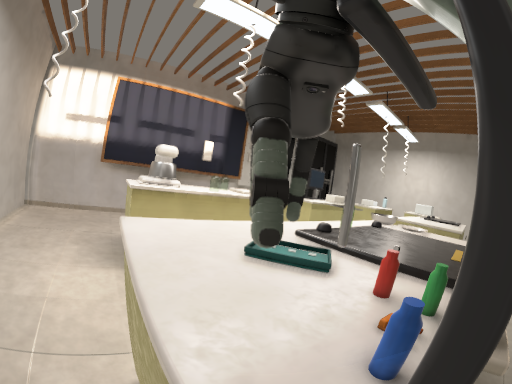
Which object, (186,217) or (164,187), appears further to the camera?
(186,217)

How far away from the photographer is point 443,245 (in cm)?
84.3

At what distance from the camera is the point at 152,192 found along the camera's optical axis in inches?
79.60

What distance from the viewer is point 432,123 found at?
441.8cm

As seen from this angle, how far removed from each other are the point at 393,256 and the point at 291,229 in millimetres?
641

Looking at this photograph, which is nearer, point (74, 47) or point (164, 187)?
point (164, 187)

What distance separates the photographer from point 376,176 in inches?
258.03

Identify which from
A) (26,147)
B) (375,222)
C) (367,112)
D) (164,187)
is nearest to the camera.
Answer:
(375,222)

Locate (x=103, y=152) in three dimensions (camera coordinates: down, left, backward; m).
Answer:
(-0.750, 2.897, -3.706)

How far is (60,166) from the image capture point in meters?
3.35

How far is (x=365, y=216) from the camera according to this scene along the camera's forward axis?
14.727ft

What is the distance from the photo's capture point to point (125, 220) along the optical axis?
0.70 m

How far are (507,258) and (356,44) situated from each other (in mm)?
167

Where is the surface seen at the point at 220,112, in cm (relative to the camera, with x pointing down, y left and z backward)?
(-182.4, 81.4, -506.8)

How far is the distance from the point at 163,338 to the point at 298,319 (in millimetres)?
196

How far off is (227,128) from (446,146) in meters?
5.87

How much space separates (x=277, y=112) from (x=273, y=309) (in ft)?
0.99

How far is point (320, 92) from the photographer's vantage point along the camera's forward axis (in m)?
0.18

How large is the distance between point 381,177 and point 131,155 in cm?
672.9

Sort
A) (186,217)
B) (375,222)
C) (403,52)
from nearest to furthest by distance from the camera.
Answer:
1. (403,52)
2. (375,222)
3. (186,217)

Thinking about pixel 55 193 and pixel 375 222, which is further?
pixel 55 193

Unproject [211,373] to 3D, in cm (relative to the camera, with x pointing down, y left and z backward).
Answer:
(18.3, 4.5, -18.1)

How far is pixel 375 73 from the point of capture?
3.16 meters
